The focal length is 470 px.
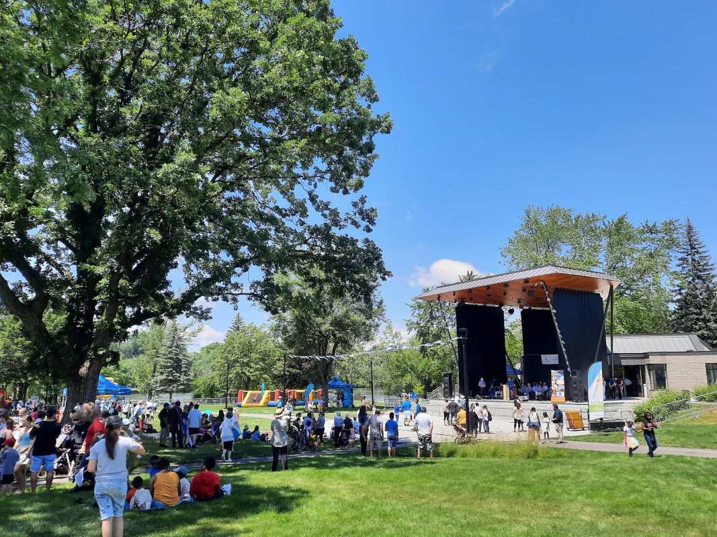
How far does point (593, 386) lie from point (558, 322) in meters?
9.23

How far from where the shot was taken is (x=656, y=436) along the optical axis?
1712 centimetres

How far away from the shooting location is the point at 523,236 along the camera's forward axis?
49.8 metres

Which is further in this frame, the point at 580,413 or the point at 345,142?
the point at 580,413

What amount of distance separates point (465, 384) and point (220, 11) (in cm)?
1527

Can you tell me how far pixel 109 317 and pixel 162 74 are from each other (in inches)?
308

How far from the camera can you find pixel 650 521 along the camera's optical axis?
697 cm

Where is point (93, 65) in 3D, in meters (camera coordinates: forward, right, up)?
(13.88, -7.66, 5.89)

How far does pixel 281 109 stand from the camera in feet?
49.5

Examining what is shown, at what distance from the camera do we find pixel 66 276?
15406 millimetres

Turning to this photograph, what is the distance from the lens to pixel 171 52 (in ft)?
46.6

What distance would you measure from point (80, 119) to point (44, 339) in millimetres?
6646

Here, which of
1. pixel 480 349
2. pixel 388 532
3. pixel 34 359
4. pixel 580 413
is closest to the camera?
pixel 388 532

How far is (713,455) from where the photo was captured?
514 inches

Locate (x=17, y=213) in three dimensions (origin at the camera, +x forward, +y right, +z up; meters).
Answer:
(13.31, -9.43, 1.53)

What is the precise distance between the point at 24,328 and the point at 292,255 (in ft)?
27.3

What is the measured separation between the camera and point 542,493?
29.8 ft

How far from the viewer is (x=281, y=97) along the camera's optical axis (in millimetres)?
14828

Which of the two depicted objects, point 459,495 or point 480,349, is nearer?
point 459,495

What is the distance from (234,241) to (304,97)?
5.03 metres

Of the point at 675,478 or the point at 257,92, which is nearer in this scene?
the point at 675,478

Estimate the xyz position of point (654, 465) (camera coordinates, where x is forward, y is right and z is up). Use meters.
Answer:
(11.61, 7.40, -4.94)

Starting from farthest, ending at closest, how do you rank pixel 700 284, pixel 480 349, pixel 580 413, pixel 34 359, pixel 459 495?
1. pixel 700 284
2. pixel 480 349
3. pixel 580 413
4. pixel 34 359
5. pixel 459 495
